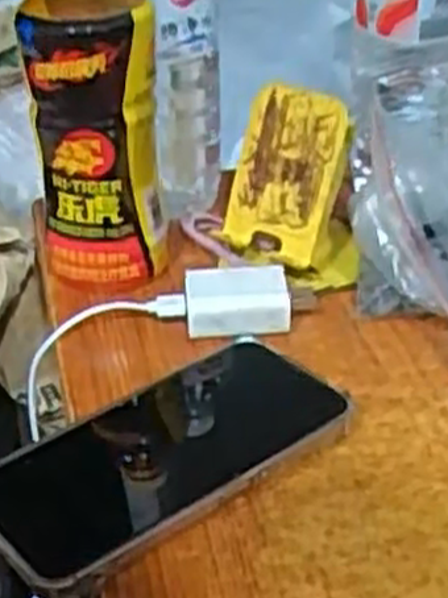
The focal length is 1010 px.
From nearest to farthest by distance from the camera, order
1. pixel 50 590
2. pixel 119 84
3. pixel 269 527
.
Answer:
pixel 50 590 < pixel 269 527 < pixel 119 84

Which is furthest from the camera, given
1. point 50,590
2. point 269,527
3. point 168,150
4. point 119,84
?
point 168,150

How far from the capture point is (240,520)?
415 mm

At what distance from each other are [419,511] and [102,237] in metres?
0.23

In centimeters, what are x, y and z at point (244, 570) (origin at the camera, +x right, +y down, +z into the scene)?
(0.8, 10.7, 39.0)

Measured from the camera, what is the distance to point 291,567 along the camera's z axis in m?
0.39

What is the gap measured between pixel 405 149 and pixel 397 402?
0.524ft

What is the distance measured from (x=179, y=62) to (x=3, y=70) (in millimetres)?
790

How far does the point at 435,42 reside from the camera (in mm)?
594

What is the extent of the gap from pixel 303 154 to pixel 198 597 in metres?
0.26

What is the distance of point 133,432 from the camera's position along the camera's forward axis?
2.052 ft

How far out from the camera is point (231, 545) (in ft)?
1.31

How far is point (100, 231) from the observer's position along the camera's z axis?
548 mm

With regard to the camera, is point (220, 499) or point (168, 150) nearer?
point (220, 499)

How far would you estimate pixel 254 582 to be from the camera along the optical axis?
0.39 metres

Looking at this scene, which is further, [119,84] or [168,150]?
[168,150]

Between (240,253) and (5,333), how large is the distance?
24.5 cm

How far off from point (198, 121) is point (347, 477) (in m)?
0.27

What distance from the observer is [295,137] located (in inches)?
21.86

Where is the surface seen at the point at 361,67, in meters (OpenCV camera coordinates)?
(0.081, -0.136, 0.617)

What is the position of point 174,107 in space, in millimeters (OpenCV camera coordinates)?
(-29, -111, 603)

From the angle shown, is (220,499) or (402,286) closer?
(220,499)

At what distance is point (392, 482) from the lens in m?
0.43
